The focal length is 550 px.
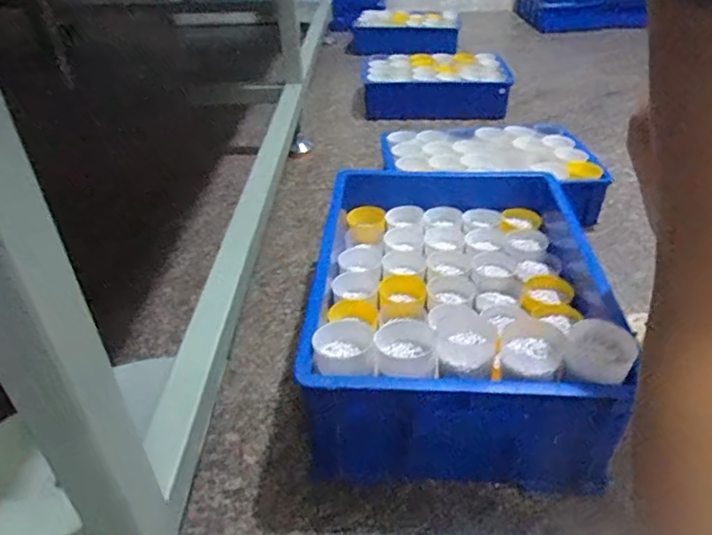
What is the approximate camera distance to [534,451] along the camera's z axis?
0.621 m

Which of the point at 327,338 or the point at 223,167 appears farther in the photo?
the point at 223,167

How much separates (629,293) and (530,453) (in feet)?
1.261

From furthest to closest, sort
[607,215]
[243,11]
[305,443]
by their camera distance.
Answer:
[243,11] > [607,215] > [305,443]

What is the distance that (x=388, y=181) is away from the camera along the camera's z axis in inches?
34.87

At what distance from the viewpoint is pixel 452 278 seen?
77.1cm

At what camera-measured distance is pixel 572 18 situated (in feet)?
6.332

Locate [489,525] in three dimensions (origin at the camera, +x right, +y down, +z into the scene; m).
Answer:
(0.141, 0.273, 0.577)

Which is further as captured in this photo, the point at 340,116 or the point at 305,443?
the point at 340,116

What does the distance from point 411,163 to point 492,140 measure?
0.190 meters

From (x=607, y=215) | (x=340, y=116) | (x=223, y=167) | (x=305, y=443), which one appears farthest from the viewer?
(x=340, y=116)

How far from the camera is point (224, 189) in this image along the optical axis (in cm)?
120.1

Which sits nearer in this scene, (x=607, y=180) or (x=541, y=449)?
(x=541, y=449)

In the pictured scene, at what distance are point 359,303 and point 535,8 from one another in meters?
1.696

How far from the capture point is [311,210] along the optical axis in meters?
1.092

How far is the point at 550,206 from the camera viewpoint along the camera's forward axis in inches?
35.16

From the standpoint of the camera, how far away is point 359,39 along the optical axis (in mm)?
1691

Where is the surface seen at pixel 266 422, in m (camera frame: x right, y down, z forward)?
(-0.114, 0.197, 0.695)

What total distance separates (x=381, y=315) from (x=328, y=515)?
0.789 feet

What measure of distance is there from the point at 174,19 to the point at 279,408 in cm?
165.7

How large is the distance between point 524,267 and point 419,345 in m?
0.283

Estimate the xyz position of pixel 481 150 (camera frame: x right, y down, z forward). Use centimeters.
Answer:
(24.5, -23.0, 106.9)

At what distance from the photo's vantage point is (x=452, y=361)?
21.60 inches
